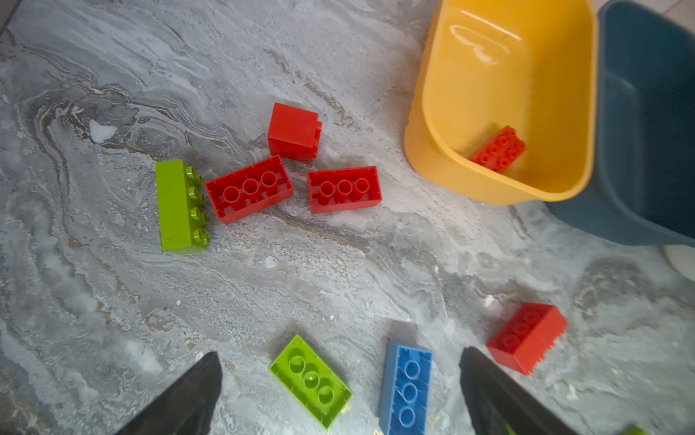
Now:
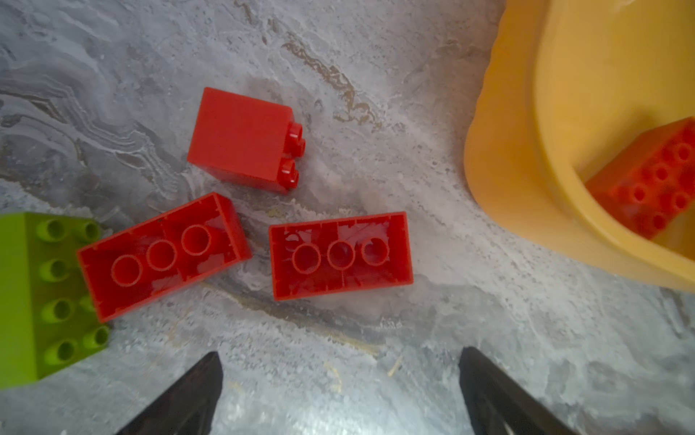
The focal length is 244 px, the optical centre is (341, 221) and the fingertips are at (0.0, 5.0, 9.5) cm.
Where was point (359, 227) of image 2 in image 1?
[353, 173]
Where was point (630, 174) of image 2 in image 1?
[481, 150]
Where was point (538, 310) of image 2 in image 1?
[449, 225]
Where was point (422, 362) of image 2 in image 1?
[390, 254]
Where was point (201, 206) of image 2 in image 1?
[271, 161]
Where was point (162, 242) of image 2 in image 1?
[250, 180]
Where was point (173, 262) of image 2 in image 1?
[257, 190]
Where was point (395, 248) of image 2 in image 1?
[372, 183]
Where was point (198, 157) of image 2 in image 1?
[272, 135]
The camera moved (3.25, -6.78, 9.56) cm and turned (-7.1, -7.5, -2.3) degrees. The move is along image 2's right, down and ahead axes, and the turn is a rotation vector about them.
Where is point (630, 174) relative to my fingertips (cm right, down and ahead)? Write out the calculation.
In image 1: (481, 150)
Lens distortion: small
Corrected for the turn = (481, 150) rotated by (7.1, 7.5, 2.3) degrees = (539, 114)
Parallax in x = 539 - 630 = -91 px
Pixels from centre = 539 - 341 = 198 px
Depth = (focal length * move right - pixels from centre * move ahead) / parallax = (244 * 3.25 - 198 * 9.56) / (-91) = (793 - 1892.88) / (-91) = -1099.88 / (-91) = 12.1 cm
Right of the camera = (x - centre x) * depth / focal length = (630 - 341) * 12.1 / 244 = 14.3 cm
Down from the camera = (y - centre y) * depth / focal length = (174 - 221) * 12.1 / 244 = -2.3 cm
From the fingertips = (right, down, depth) - fingertips = (14.3, -2.3, 12.1) - (0.0, 5.0, 9.5) = (14.3, -7.3, 2.6) cm
Is that point where the fingertips would close? no
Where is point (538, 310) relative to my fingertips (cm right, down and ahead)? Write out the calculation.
In image 1: (449, 225)
Lens distortion: small
Corrected for the turn = (449, 225) rotated by (7.1, 7.5, 2.3) degrees = (491, 199)
Parallax in y = 199 - 310 = -111 px
Pixels from centre = 199 - 221 = -22 px
Depth = (focal length * move down - pixels from centre * move ahead) / parallax = (244 * (-6.78) - (-22) * 9.56) / (-111) = (-1654.32 - (-210.32)) / (-111) = -1444 / (-111) = 13.0 cm
Right of the camera ~ 10.5 cm
Down from the camera ~ 4.4 cm
From the fingertips = (right, down, depth) - fingertips = (10.5, 4.4, 13.0) - (0.0, 5.0, 9.5) = (10.5, -0.6, 3.5) cm
Is that point where the fingertips would close? no
